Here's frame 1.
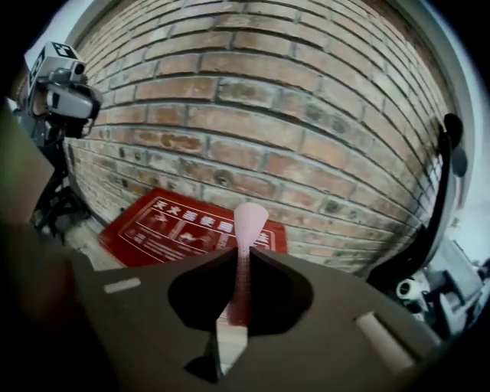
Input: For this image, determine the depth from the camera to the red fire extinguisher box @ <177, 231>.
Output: about 7.5 inches
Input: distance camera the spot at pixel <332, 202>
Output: about 10.2 inches
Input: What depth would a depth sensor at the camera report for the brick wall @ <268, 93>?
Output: about 7.0 inches
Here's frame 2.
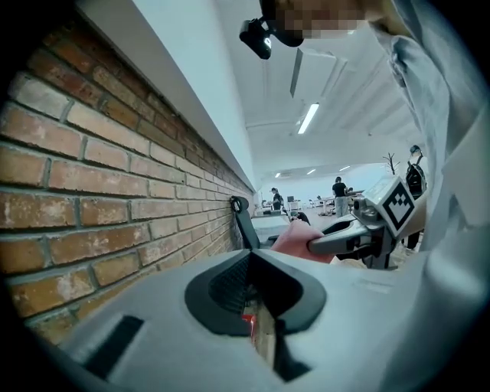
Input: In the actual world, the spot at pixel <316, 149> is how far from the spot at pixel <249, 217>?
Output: about 162.6 inches
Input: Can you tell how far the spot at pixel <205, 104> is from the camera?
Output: about 14.2 inches
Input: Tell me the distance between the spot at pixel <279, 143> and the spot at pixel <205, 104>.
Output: about 164.2 inches
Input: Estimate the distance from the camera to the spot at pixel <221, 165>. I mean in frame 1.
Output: about 9.8 inches
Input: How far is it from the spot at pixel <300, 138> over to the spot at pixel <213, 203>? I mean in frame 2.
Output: about 171.0 inches
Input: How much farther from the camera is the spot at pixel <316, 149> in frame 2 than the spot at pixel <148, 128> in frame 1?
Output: 141.7 inches
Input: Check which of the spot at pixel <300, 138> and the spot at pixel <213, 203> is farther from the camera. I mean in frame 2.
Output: the spot at pixel <300, 138>
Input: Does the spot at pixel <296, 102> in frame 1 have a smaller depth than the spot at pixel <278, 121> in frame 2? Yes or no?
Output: yes
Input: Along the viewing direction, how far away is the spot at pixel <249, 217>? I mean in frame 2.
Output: about 52.6 inches
